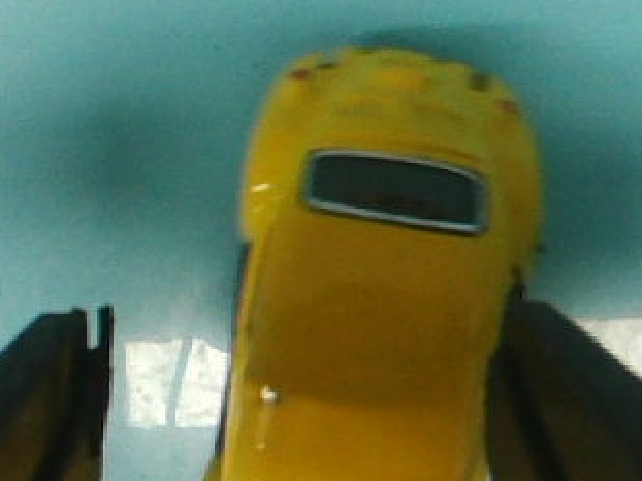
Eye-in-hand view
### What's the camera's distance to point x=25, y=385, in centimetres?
9.9 centimetres

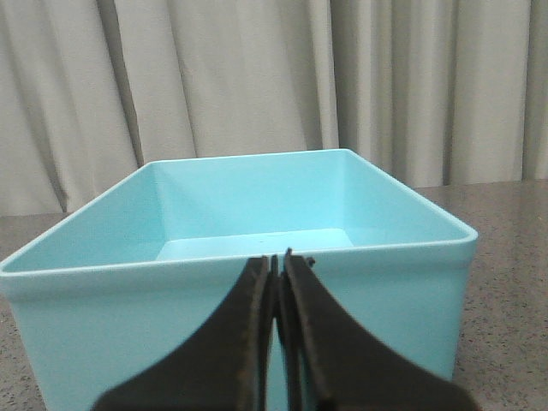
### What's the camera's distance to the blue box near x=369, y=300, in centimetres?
20.8 centimetres

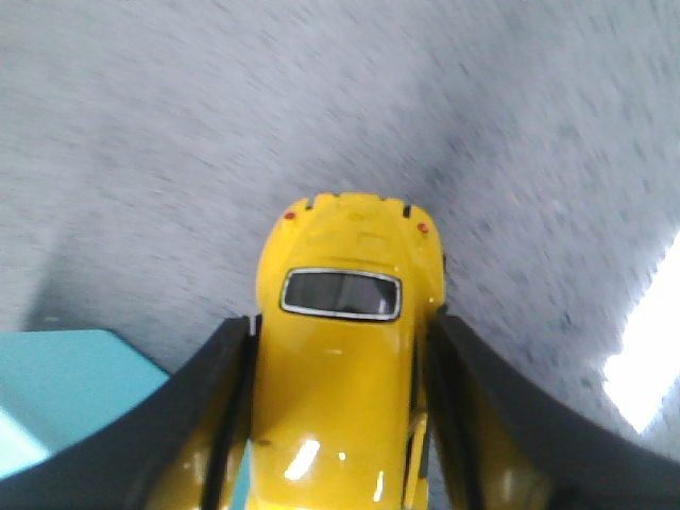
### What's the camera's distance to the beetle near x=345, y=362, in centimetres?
10.7 centimetres

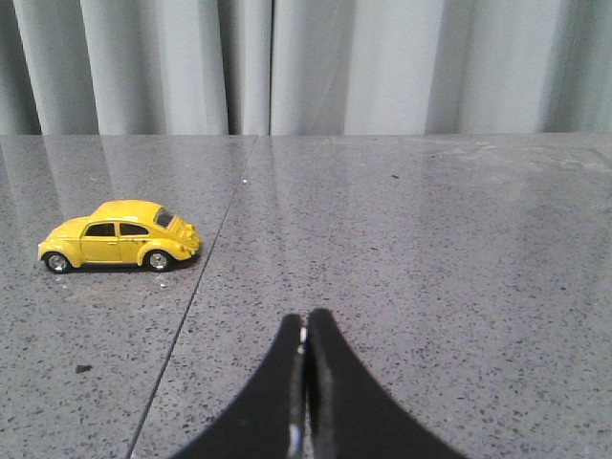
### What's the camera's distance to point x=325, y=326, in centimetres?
10.2 centimetres

